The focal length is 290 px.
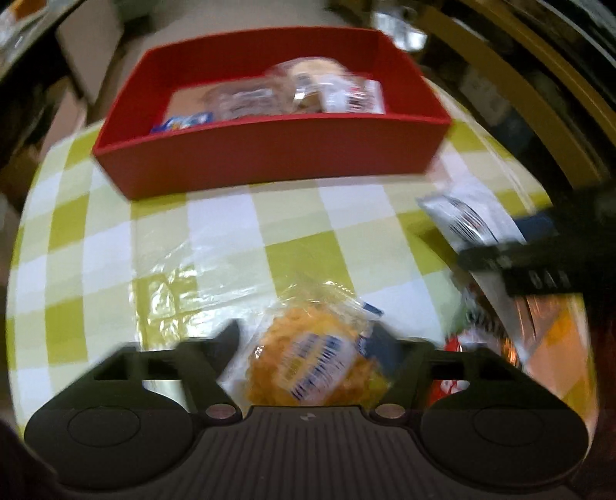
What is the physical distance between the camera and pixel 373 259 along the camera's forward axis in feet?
0.71

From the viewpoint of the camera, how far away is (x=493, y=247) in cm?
14.3

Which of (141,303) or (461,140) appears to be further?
(461,140)

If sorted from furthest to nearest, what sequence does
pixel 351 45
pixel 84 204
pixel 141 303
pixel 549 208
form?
pixel 351 45, pixel 84 204, pixel 141 303, pixel 549 208

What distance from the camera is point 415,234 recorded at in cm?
22.7

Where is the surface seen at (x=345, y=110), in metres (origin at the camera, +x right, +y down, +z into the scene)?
(0.035, -0.135, 0.233)

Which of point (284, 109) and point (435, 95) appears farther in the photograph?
point (284, 109)

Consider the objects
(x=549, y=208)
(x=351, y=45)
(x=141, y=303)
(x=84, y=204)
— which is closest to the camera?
(x=549, y=208)

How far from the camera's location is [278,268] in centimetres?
21.1

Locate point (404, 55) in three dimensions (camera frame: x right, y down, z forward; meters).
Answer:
(0.100, -0.209, 0.227)

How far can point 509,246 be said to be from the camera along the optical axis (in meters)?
0.13

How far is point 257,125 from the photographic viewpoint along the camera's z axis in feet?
0.58

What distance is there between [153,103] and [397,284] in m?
0.32

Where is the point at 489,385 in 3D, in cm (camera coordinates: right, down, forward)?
(5.0, 3.4, 6.1)

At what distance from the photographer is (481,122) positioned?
1.685 ft

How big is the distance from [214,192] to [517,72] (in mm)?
523

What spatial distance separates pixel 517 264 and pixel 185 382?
15.2cm

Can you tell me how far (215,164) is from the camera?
0.676 ft

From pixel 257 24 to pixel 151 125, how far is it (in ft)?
3.32

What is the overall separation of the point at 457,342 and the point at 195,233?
21.6cm

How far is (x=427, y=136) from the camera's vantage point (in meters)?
0.20

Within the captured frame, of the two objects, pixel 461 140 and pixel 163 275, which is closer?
pixel 163 275

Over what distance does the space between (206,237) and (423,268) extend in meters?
0.17
